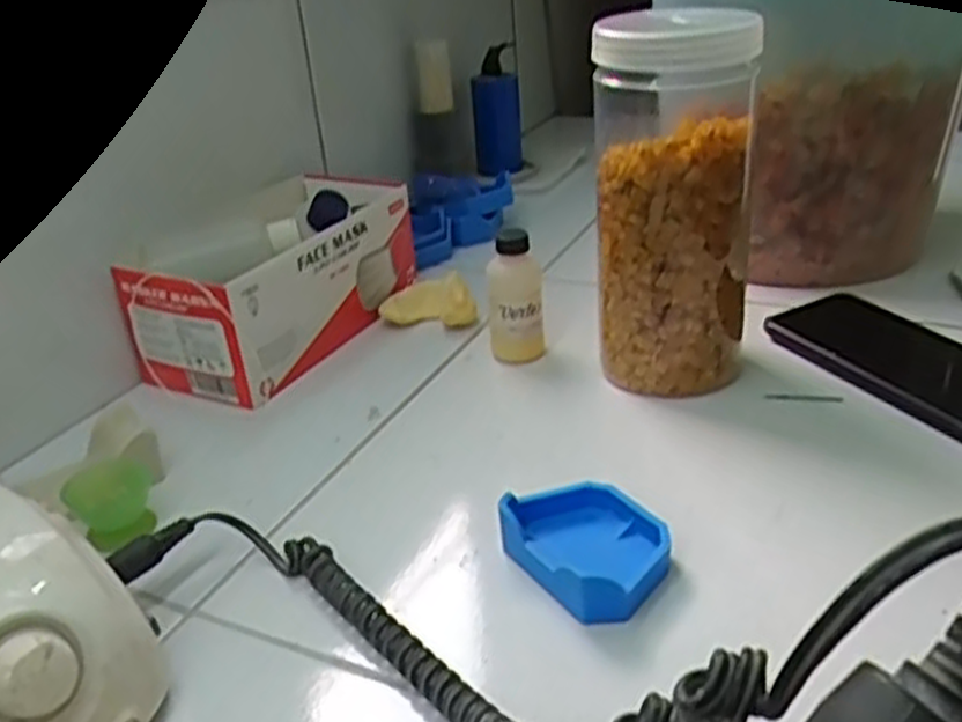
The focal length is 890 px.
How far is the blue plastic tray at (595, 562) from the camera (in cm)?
41.3
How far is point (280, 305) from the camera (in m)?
0.60
